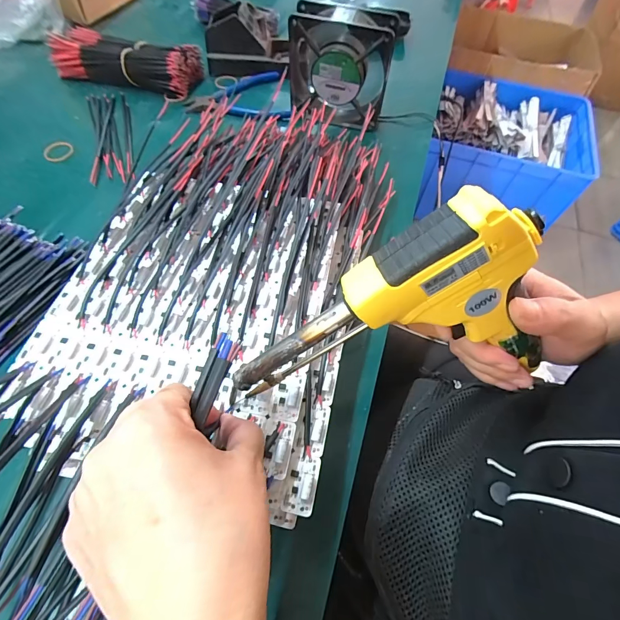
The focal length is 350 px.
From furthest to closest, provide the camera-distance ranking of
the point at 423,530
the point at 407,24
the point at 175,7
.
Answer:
the point at 175,7, the point at 407,24, the point at 423,530

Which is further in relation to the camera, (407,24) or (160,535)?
(407,24)

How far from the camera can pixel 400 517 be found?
0.863 ft

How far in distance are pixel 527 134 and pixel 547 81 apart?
34.0 cm

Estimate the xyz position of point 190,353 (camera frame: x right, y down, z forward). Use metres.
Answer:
(-0.084, 0.030, 0.245)

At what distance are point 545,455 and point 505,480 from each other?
0.211ft

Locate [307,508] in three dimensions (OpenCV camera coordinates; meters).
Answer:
(-0.001, 0.121, 0.214)

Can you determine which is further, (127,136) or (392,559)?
(127,136)

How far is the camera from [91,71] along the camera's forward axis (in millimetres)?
509

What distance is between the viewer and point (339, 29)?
392mm

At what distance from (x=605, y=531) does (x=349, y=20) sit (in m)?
0.482

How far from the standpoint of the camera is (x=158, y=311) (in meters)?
0.260

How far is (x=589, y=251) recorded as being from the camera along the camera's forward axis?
4.953ft

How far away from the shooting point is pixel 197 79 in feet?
1.753

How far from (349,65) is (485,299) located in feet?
1.210

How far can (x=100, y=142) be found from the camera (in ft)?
1.498

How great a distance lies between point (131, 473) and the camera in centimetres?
13.1

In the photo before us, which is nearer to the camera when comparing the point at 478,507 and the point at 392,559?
the point at 478,507

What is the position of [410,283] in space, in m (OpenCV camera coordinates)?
(0.046, -0.012, 0.162)

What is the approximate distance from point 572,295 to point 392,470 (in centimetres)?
18.0

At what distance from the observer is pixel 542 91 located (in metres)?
1.447

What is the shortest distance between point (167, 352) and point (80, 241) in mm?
197

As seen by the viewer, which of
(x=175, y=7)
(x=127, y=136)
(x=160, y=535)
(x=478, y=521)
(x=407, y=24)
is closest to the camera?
(x=160, y=535)
